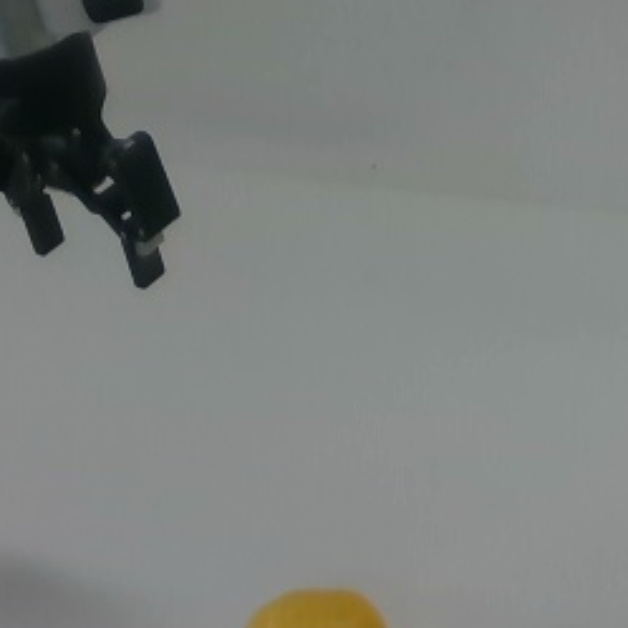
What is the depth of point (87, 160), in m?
0.896
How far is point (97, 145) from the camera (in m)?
0.892
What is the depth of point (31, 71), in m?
0.857
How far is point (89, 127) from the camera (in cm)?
89.0
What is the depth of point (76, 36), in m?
0.877
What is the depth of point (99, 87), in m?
0.896
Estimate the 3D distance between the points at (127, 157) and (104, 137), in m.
0.030
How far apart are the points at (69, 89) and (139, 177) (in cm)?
6.5
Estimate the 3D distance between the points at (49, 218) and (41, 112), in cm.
13.4
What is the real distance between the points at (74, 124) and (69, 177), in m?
0.038
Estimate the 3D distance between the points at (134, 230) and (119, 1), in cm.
14.2
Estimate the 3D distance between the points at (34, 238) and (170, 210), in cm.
12.6
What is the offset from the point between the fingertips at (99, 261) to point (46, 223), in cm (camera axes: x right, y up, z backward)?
-3.7, 2.4, -1.6
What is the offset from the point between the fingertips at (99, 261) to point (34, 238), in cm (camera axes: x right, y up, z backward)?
-4.4, 1.5, -1.2
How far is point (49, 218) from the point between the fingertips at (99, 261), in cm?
4.8
